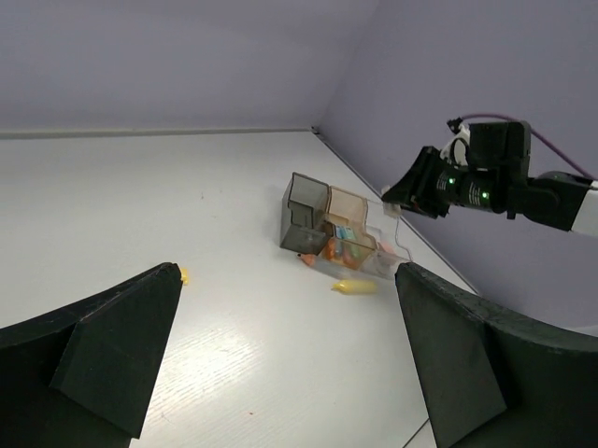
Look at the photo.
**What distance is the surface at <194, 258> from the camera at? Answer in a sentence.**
The camera's distance to the surface at <194, 258> comes out to 557 mm.

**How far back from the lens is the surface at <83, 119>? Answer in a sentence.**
The camera is separated from the surface at <83, 119> by 668 mm.

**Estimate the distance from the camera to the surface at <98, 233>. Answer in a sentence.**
The camera is separated from the surface at <98, 233> by 517 mm.

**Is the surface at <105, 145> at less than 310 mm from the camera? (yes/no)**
no

